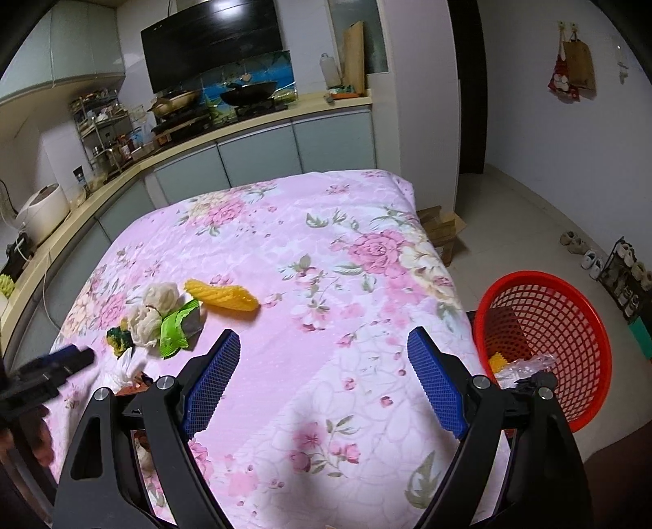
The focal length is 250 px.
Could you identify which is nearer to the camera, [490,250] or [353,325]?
[353,325]

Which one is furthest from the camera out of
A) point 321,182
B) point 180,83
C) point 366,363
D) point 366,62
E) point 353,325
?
point 180,83

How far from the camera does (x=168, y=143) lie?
1.188 metres

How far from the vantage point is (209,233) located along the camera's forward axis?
0.390 m

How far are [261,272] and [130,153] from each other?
4.926ft

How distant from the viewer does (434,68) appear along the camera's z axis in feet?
2.212

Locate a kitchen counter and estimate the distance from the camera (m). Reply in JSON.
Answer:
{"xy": [245, 122], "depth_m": 0.956}

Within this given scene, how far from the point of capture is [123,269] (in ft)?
1.178

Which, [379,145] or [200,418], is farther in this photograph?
[379,145]

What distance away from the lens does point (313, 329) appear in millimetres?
226

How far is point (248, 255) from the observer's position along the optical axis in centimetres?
32.7

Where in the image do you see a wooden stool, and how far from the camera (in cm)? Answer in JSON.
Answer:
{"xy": [442, 232], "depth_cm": 102.7}

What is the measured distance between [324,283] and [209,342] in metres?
0.137

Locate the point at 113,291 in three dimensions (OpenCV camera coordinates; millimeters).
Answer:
(-367, 42, 322)

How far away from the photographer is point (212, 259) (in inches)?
13.25

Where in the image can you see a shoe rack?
[628, 273]

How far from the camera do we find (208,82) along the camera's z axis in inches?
45.02

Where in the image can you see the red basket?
[542, 326]

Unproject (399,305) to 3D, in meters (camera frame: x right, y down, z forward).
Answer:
(0.070, 0.035, 0.223)

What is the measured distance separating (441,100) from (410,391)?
1.062 metres

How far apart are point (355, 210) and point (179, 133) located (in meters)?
1.264
